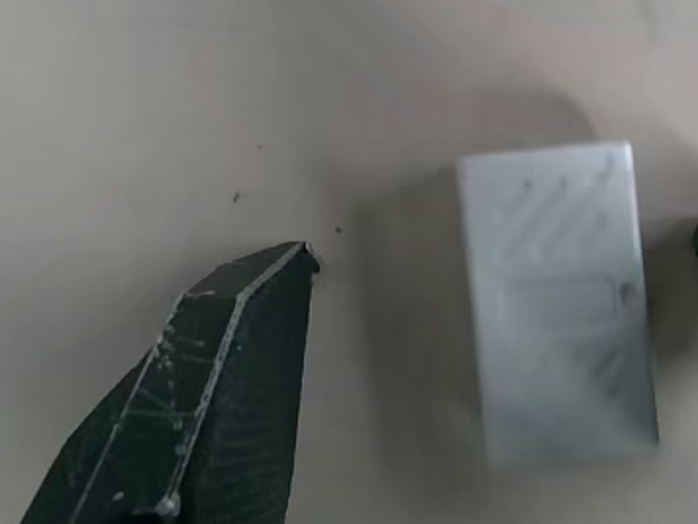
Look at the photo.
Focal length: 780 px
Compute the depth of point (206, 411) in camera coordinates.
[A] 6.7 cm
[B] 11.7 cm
[A] 6.7 cm
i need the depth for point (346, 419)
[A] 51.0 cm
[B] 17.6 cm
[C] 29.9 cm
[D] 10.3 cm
[D] 10.3 cm
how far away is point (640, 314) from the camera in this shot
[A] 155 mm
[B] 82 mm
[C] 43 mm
[B] 82 mm
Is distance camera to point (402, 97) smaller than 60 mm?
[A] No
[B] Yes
[A] No
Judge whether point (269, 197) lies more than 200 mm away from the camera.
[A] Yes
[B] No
[B] No
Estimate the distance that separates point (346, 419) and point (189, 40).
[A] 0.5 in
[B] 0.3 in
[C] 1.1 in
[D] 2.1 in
[D] 2.1 in
